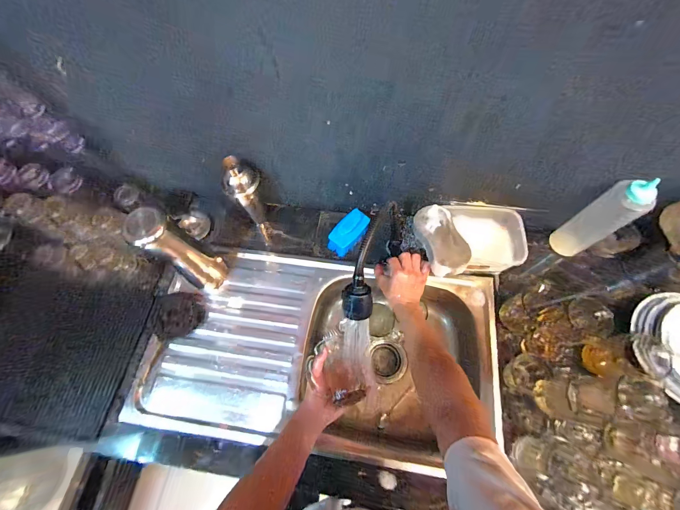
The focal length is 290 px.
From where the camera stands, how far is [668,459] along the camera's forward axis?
0.540m

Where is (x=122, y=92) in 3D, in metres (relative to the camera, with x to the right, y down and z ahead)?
(-0.483, -0.362, 0.655)

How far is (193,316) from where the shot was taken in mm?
667

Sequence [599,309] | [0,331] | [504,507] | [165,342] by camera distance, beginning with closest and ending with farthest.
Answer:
1. [504,507]
2. [599,309]
3. [165,342]
4. [0,331]

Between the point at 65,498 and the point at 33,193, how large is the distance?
104.2 centimetres

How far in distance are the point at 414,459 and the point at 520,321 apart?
369mm

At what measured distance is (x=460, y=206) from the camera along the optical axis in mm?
682

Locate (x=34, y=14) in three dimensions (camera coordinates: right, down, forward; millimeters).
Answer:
(-528, -416, 509)

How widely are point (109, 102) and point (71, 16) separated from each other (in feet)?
0.490

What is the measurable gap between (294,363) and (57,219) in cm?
57.0

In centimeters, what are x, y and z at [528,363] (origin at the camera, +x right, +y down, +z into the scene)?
(36.6, 21.1, 57.2)

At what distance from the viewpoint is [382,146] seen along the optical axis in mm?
699

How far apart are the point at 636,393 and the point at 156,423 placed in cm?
90.1

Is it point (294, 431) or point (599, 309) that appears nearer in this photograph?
point (294, 431)

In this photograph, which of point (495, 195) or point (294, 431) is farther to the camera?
point (495, 195)

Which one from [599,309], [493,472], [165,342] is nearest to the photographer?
[493,472]

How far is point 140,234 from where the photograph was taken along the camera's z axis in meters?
0.502

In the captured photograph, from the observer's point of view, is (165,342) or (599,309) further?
(165,342)

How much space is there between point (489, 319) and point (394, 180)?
38.0cm

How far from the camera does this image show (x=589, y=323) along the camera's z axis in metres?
0.574

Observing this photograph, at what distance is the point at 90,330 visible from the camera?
872 mm

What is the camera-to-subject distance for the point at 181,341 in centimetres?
64.5

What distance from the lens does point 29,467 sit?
2.677ft
